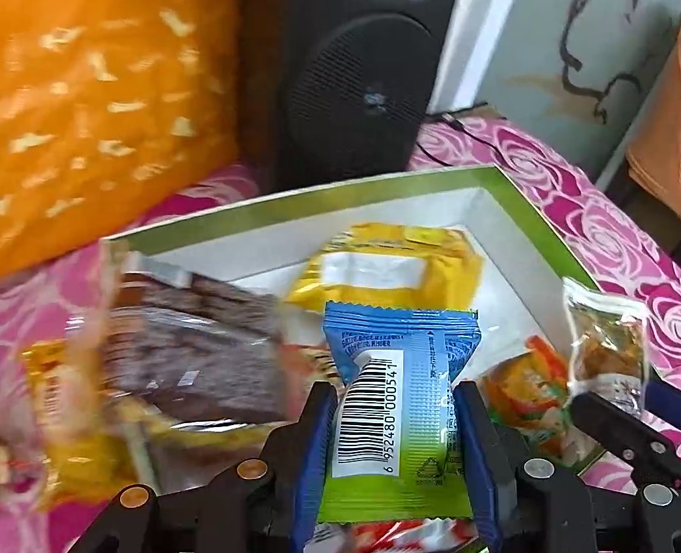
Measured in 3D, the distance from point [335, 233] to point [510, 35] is 40.9 centimeters.
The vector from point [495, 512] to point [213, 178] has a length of 33.1 centimeters.
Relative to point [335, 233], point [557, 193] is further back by 13.3 centimeters.
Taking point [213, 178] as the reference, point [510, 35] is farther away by 10.8 centimeters.
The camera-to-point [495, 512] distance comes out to 6.2 centimeters.
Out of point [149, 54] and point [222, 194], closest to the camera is point [149, 54].
